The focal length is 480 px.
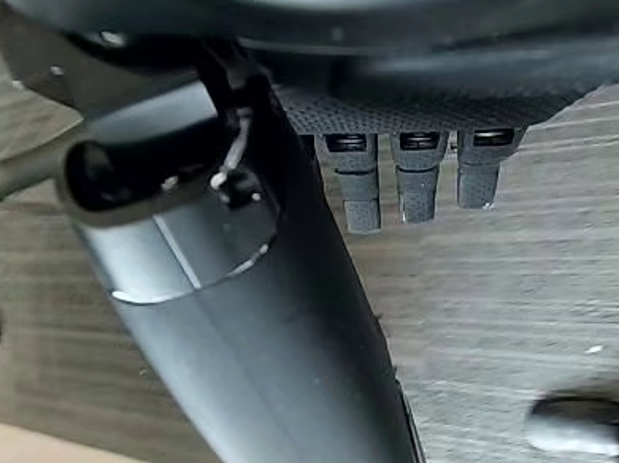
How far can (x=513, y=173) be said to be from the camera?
0.582 meters

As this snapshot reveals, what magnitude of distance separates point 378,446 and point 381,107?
0.051 metres

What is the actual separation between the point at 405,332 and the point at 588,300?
9.26 inches

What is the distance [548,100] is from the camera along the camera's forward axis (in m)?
0.064

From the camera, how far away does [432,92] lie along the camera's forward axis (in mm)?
63

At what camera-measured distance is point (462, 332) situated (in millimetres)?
607

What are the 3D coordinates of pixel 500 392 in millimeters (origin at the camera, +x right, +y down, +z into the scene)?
(248, 208, 580)

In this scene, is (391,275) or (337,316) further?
(391,275)

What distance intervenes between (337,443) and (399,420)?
12 millimetres

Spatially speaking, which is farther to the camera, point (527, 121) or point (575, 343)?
point (575, 343)

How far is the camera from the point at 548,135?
0.561 meters

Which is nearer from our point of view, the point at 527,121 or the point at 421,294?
the point at 527,121

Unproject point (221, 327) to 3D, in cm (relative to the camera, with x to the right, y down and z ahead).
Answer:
(-1.1, 1.2, 6.1)

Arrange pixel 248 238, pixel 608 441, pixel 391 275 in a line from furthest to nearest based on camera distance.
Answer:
pixel 391 275 → pixel 608 441 → pixel 248 238

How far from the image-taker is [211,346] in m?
0.062

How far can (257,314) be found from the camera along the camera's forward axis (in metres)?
0.061

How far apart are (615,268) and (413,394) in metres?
0.303

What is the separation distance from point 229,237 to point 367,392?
32 millimetres

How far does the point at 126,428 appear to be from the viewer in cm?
90.0

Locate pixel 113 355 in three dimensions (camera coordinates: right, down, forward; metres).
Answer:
(-0.357, 0.232, 0.917)

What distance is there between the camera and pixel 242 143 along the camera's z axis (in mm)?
57

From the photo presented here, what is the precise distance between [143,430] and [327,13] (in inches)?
37.90

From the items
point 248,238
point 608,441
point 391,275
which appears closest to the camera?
point 248,238
